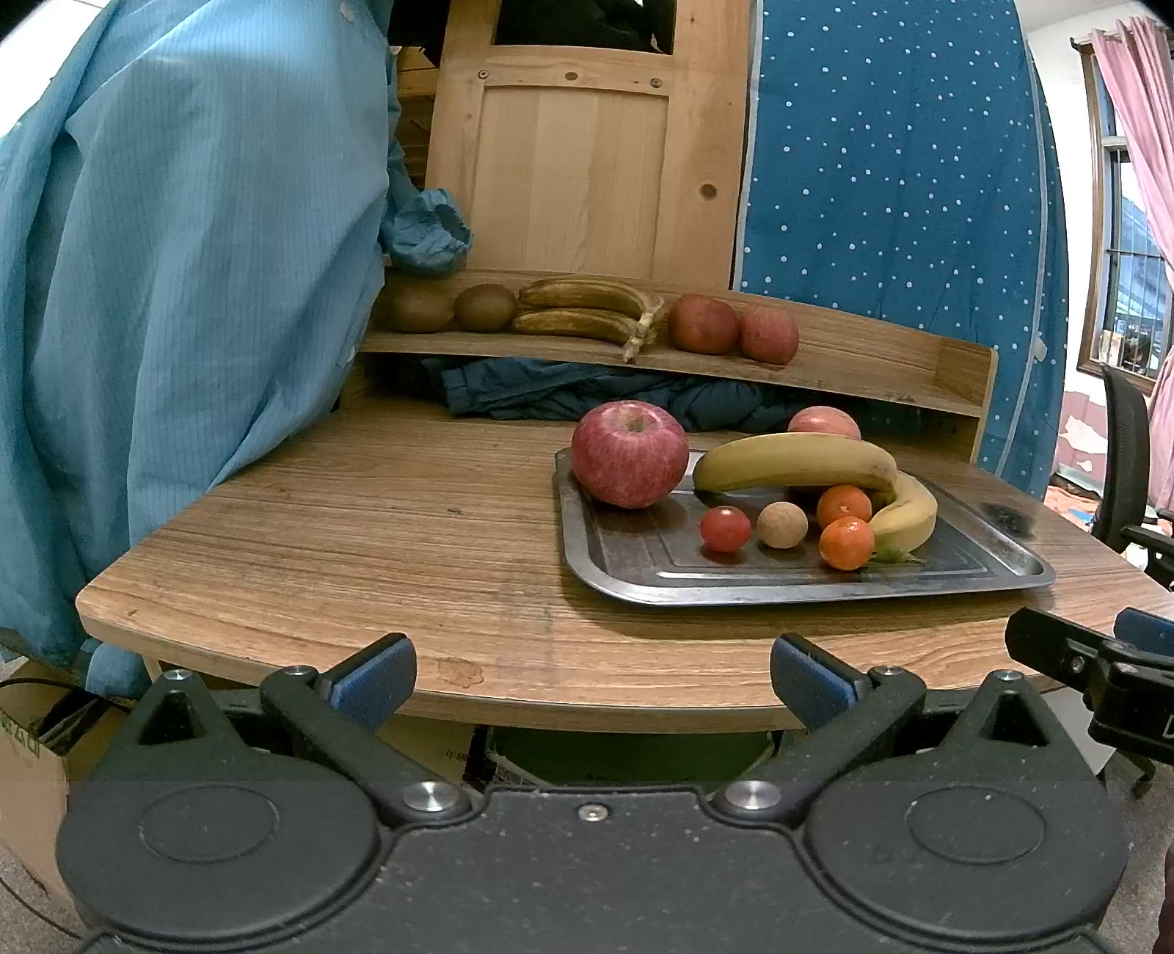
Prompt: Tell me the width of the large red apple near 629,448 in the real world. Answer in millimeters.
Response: About 64 mm, judging by the image.

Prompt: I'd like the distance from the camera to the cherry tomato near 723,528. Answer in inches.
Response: That's 10.5 in.

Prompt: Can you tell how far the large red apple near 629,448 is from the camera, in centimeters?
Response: I'd estimate 28.6 cm.

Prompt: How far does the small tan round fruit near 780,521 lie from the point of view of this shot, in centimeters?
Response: I'd say 27.7 cm.

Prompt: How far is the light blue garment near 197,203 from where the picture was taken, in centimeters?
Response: Approximately 23.3 cm.

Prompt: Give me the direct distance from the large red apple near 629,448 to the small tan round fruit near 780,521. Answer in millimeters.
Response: About 88 mm apart.

